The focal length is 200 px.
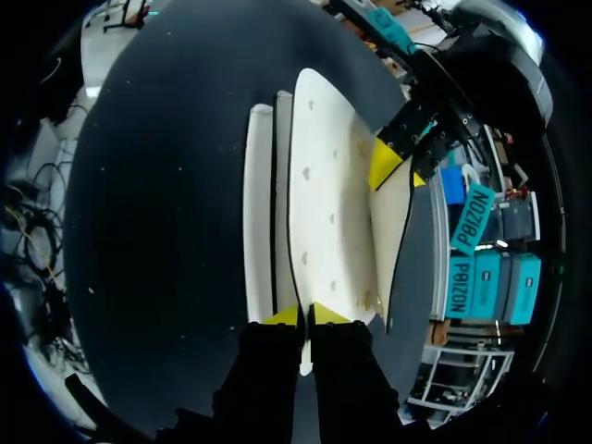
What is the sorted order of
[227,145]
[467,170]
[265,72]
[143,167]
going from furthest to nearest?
[467,170] → [265,72] → [227,145] → [143,167]

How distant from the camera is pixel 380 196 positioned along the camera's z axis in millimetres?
152

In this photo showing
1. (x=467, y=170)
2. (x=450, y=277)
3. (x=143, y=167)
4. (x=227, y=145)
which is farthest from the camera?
(x=467, y=170)

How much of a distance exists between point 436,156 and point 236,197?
0.524 feet

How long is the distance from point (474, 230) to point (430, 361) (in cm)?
265.9

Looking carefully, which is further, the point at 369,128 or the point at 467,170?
the point at 467,170

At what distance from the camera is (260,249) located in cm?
13.4

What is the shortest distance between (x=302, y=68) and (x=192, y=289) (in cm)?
26.0

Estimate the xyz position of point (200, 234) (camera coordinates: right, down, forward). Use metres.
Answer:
(-0.066, 0.003, 0.110)

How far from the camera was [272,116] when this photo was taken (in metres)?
0.150

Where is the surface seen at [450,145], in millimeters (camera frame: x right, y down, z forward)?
(119, -70, 119)

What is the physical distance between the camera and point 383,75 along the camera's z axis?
16.07 inches

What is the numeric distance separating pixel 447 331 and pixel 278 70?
1.248 meters

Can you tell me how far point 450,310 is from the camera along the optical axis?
80.0 centimetres

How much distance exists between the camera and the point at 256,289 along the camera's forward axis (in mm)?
132

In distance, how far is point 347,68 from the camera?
0.859ft

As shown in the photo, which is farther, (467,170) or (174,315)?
(467,170)

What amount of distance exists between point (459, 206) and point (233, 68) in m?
1.108

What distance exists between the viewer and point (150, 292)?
84 millimetres

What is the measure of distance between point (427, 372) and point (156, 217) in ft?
12.566

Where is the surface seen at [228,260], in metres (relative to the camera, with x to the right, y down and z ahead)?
(-0.051, 0.020, 0.122)

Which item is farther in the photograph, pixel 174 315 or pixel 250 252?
pixel 250 252

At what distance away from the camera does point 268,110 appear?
148 mm
